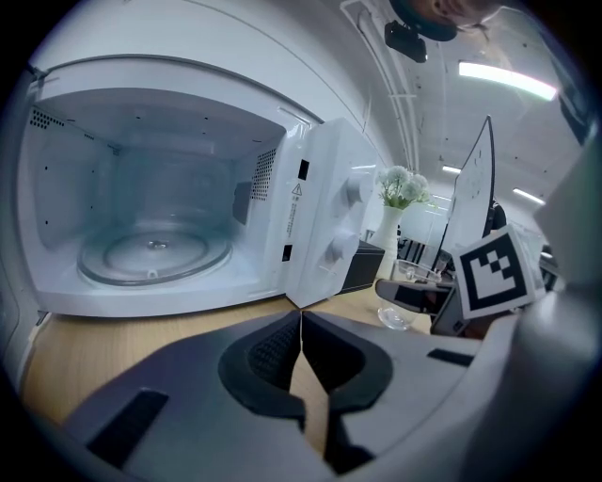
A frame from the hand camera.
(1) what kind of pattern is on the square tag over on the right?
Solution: it has a blocky black and white pattern, like a printed marker.
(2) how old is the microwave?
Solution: i can't tell how old the microwave is from a photo.
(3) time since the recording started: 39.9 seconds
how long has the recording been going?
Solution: it's been going for 39.9 seconds.
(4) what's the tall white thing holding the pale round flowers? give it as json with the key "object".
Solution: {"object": "vase"}
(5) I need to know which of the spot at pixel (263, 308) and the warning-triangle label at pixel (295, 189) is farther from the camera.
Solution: The spot at pixel (263, 308).
